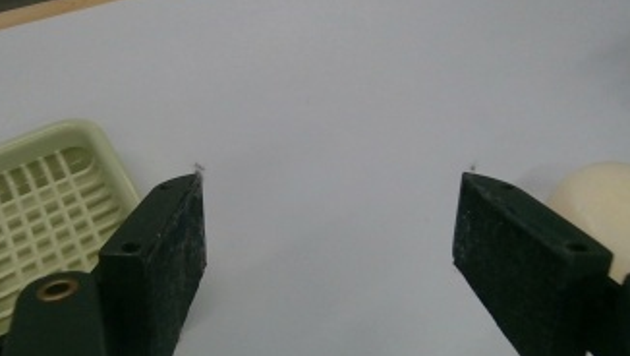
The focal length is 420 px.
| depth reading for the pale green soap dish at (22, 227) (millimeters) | 190 |
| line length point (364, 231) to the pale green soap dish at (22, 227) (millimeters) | 169 |
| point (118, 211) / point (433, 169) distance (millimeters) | 177 |
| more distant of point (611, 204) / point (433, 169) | point (433, 169) |
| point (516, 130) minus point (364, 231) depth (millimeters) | 57 |
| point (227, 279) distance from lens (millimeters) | 201 |
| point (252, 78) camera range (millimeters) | 297 |
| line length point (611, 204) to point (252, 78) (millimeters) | 222 |
